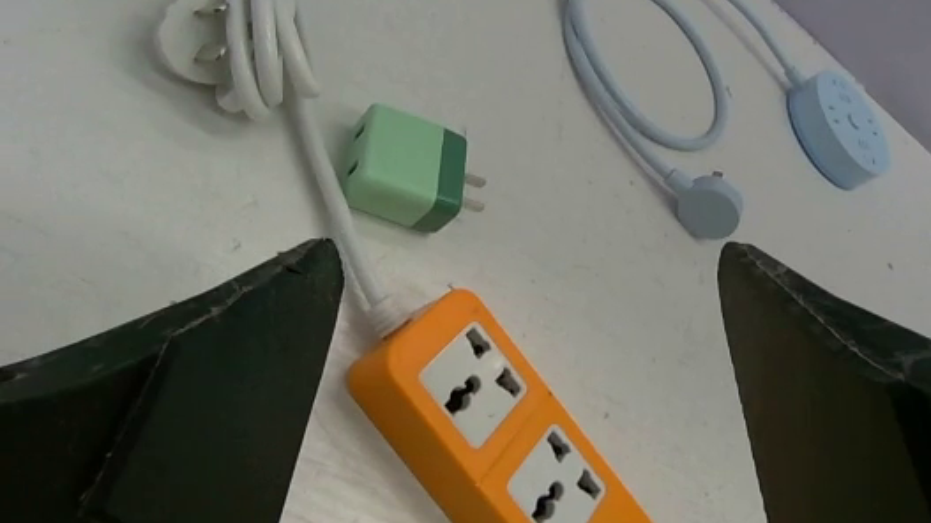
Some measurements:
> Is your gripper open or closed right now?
It's open.
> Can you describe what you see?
Between my two dark gripper fingers I see a white surface with an orange power strip on a white cord, a green plug adapter, and a light blue cord with a round piece at its end.
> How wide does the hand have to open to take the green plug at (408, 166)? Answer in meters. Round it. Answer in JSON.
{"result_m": 0.05}
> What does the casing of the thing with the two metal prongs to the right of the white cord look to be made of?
Hard plastic.
